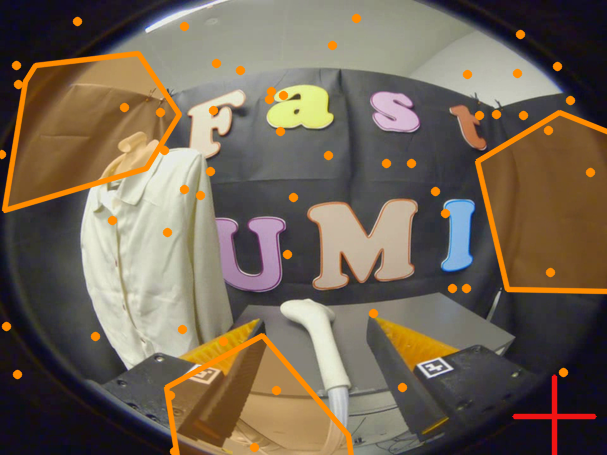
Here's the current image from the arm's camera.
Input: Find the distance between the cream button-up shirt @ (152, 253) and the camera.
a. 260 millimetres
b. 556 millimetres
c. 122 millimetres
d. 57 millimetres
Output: a
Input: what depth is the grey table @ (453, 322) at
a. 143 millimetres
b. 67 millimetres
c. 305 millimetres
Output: c
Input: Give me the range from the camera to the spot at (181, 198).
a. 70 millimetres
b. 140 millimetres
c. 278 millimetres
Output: c
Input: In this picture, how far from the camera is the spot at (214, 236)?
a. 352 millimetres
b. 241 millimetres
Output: a
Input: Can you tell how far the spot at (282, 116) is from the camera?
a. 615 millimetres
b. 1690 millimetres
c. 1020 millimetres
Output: a
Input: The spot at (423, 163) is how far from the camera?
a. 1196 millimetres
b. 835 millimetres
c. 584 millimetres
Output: c
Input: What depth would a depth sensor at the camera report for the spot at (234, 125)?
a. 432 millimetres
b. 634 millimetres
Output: b
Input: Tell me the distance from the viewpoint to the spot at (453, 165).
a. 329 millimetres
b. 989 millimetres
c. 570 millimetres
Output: c
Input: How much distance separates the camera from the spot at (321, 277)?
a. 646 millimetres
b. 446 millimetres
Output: a
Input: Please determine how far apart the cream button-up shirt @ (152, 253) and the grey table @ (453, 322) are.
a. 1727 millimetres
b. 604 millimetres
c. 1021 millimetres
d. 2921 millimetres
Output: b
